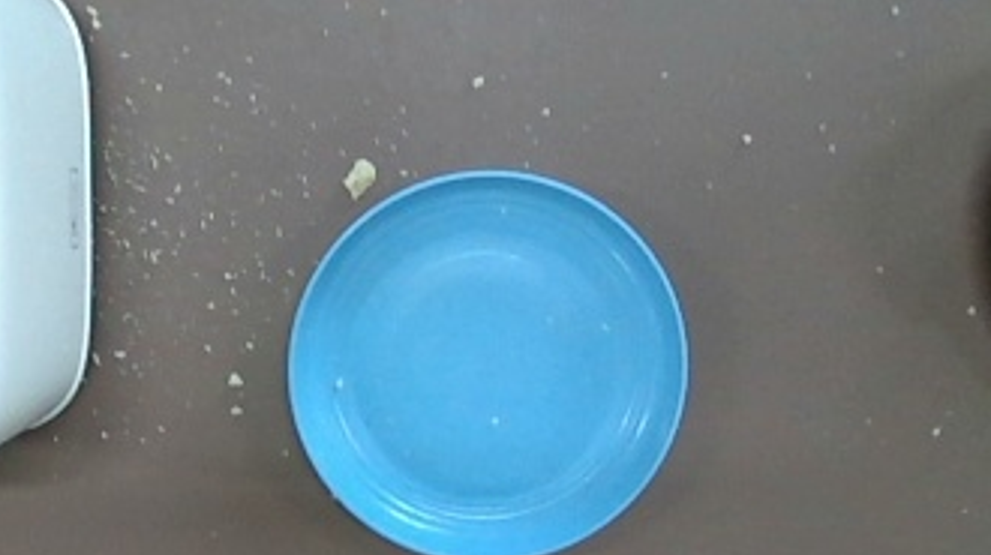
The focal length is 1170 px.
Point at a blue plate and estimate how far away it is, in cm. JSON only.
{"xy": [487, 334], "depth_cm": 59.4}
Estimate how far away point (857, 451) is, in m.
0.600
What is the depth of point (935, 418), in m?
0.596
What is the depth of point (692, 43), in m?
0.570
